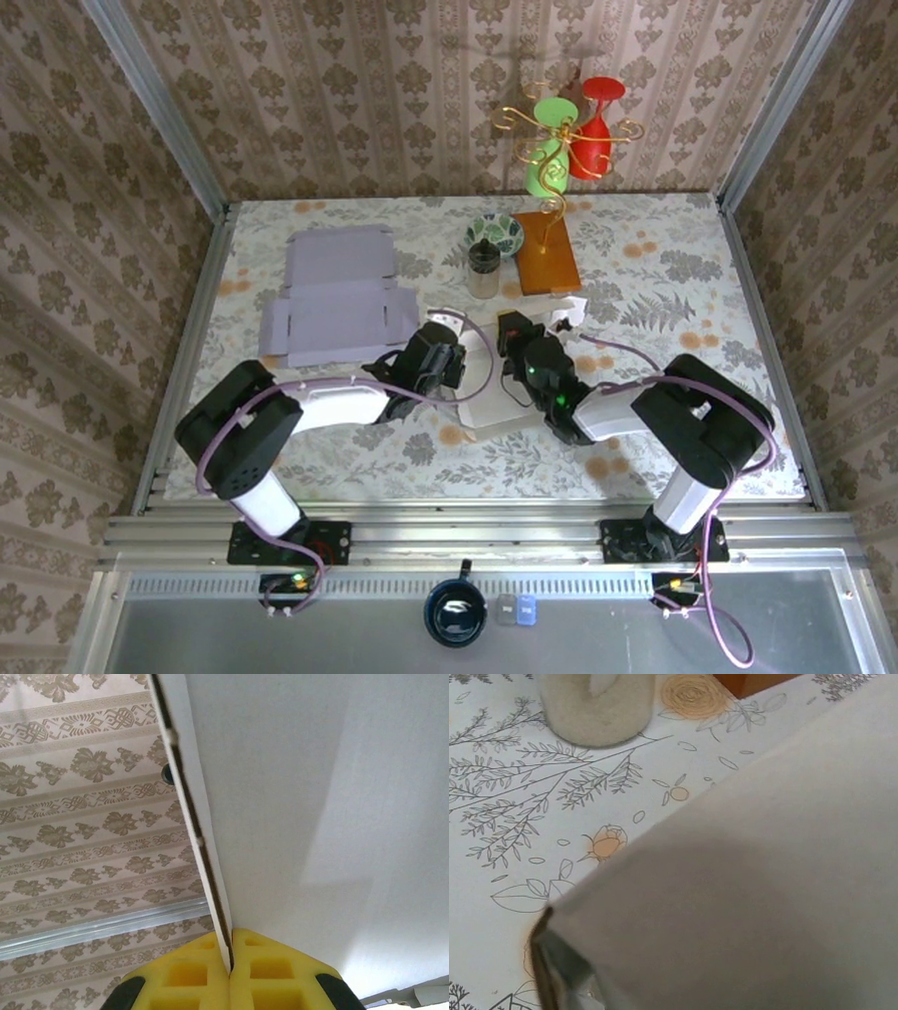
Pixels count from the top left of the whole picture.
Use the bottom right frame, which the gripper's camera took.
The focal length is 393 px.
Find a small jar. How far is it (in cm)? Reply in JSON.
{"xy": [598, 690], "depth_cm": 18.3}
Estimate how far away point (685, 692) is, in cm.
23.6
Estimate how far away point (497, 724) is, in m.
0.225
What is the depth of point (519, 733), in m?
0.221
